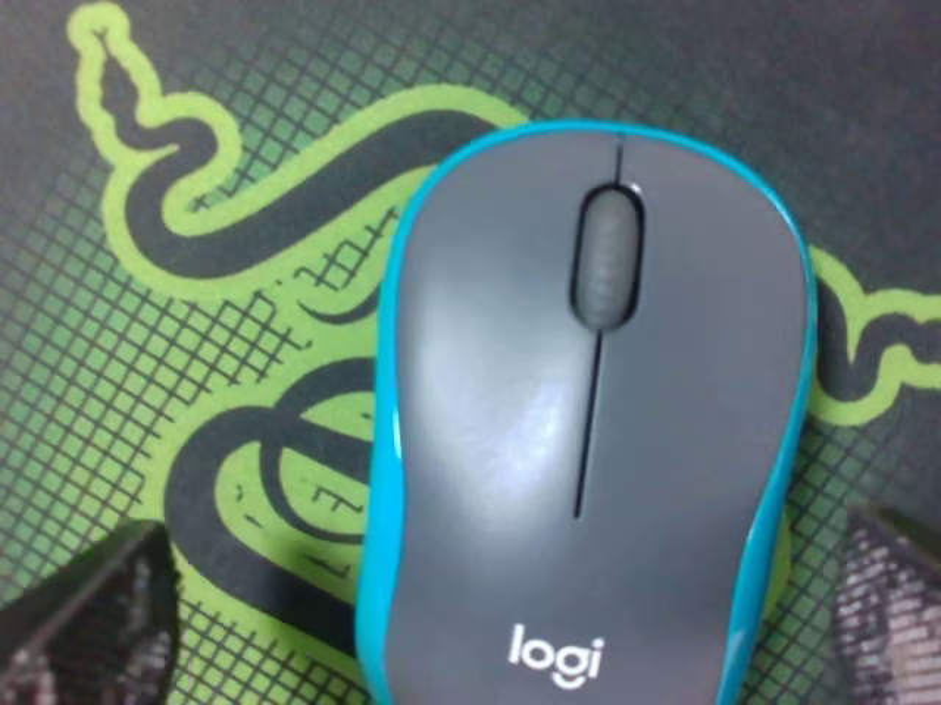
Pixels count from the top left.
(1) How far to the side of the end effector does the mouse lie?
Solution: 1.1 cm to the right.
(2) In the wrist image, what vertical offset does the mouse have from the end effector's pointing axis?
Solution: 3.3 cm up.
